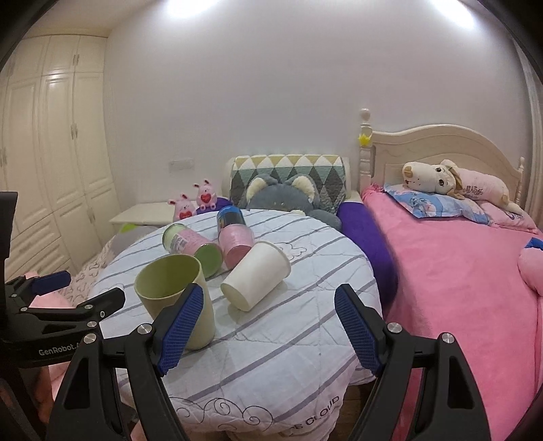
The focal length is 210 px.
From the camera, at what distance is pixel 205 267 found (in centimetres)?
34.1

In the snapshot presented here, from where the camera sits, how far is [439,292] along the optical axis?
42.1 centimetres

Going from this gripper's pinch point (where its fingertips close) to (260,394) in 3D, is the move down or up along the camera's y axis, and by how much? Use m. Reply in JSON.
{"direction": "down", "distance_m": 0.126}

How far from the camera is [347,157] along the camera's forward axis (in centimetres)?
117.3

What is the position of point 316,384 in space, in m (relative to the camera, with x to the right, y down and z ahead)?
(0.051, 0.159, 0.172)

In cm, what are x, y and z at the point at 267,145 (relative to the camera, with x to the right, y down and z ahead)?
(-0.1, -55.2, 125.6)

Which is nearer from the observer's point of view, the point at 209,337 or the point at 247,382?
the point at 247,382

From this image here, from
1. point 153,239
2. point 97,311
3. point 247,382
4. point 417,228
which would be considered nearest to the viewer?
point 97,311

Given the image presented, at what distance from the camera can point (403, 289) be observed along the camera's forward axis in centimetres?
52.2

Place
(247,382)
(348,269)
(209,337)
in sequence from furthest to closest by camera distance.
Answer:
(348,269) > (209,337) > (247,382)

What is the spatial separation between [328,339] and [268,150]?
4.062 ft

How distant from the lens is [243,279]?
262mm

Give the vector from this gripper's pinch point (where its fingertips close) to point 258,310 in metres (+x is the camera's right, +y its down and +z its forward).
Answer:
(-0.015, 0.070, 0.143)

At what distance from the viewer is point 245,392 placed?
16.6cm

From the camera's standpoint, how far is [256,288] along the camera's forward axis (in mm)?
263

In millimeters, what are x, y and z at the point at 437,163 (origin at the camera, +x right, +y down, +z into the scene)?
(1133, -461, 1004)

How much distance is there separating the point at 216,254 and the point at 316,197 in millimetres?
798

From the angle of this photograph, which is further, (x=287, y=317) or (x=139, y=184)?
(x=139, y=184)

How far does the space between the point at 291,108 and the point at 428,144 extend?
36.23 inches

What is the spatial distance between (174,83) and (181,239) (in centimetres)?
144.9

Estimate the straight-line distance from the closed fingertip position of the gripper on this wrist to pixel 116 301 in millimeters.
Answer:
126

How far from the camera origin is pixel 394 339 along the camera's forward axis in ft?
0.20

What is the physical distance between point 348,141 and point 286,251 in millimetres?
1034

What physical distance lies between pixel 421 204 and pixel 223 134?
1249 millimetres

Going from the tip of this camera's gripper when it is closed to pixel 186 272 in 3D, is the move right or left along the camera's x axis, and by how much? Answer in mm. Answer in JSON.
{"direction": "left", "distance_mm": 98}

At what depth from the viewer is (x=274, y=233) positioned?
0.47 meters

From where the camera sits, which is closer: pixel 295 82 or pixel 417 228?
pixel 417 228
